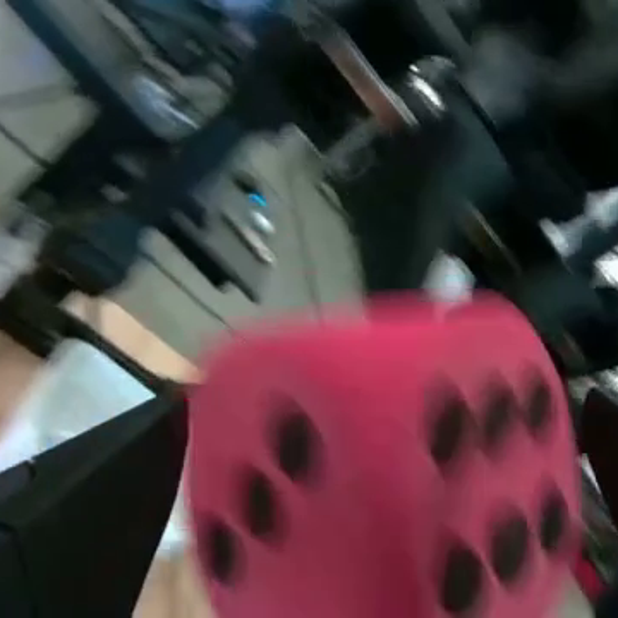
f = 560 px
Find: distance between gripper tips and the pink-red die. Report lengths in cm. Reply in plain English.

1.5 centimetres in a straight line.

